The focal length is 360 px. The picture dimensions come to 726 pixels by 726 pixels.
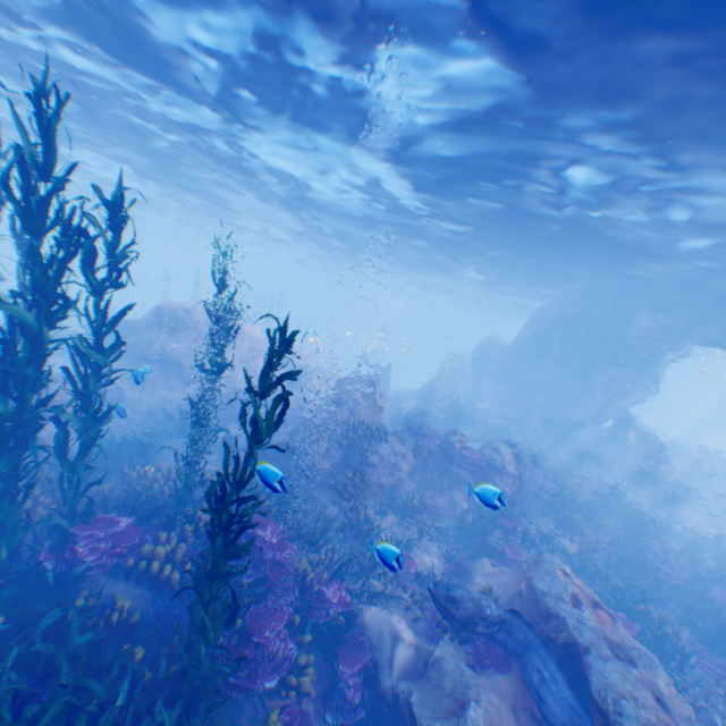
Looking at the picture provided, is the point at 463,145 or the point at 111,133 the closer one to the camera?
the point at 463,145

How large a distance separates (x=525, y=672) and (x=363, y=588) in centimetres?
372

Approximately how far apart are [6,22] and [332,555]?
18442 mm

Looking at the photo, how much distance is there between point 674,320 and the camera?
65.2 feet

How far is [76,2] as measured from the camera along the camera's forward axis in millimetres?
9453

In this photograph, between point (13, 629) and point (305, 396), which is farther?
point (305, 396)

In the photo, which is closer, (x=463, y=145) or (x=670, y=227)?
(x=463, y=145)

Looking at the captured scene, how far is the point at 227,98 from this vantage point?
40.1ft

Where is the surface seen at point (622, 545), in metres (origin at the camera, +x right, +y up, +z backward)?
(9.46, -6.64, -13.24)

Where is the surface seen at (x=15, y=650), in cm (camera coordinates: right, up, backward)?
(-495, -409, -516)

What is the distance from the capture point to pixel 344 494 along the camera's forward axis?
11.9 metres

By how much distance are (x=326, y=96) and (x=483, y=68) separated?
188 inches

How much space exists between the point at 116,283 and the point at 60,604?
5.61 metres

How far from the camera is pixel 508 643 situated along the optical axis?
7.59 metres

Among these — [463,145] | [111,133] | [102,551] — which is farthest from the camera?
[111,133]

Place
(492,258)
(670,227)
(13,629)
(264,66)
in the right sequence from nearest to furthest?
1. (13,629)
2. (264,66)
3. (670,227)
4. (492,258)

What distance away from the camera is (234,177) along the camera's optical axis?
792 inches

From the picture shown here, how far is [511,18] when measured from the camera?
22.8 feet

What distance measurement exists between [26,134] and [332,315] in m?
57.6

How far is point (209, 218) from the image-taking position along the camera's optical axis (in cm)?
3306

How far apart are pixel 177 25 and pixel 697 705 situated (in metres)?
19.9

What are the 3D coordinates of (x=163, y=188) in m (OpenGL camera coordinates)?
(-14.52, 12.70, -26.47)

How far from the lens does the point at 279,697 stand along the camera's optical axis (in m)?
6.55
